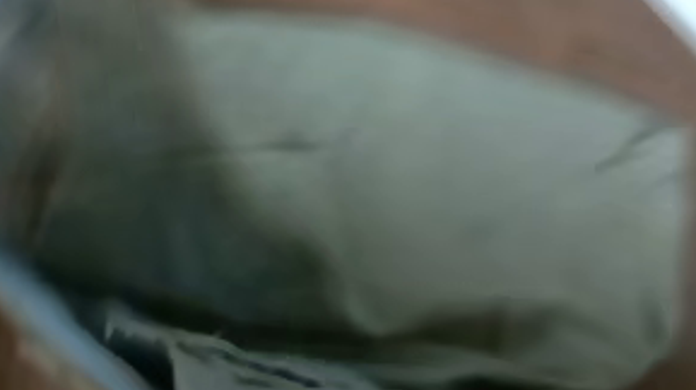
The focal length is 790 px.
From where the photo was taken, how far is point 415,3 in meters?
0.525

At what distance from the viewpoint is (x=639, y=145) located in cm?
63.3

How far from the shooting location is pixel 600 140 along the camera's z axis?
23.70 inches

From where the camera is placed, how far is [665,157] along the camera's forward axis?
65.6 cm

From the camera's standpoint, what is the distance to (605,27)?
64.4cm

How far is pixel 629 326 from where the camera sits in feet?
1.956

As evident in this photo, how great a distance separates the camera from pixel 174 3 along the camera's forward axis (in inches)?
16.18

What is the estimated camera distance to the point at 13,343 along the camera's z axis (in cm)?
33.7
